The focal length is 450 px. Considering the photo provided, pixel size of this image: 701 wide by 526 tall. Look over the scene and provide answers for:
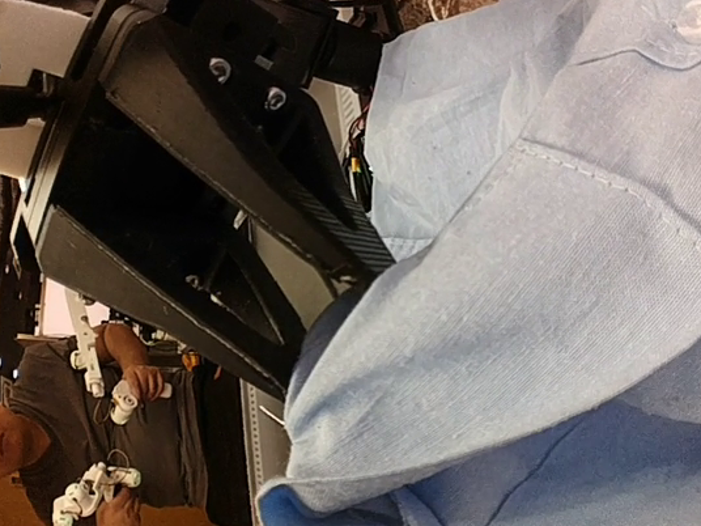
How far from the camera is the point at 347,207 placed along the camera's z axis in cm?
9.7

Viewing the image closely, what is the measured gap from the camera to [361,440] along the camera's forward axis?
6.7 cm

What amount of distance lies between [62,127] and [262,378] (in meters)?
0.08

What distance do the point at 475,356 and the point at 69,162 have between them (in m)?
0.10

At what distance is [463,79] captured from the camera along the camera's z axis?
0.31 meters

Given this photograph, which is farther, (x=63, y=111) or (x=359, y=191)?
(x=359, y=191)

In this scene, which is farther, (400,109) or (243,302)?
(400,109)

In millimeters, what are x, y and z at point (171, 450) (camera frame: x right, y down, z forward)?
(-379, 406, 853)

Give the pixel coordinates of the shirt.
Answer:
(553,262)

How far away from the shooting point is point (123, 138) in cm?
9.9

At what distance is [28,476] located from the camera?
0.76 metres

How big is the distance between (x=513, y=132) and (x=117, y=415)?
912 mm

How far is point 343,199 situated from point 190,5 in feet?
0.23

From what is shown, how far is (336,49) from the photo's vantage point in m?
0.38

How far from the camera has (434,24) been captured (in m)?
0.34

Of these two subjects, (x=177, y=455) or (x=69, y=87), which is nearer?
(x=69, y=87)

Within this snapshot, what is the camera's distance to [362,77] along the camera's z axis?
1.323 ft

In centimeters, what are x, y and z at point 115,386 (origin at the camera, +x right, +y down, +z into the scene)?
(-50.3, 27.1, 85.1)
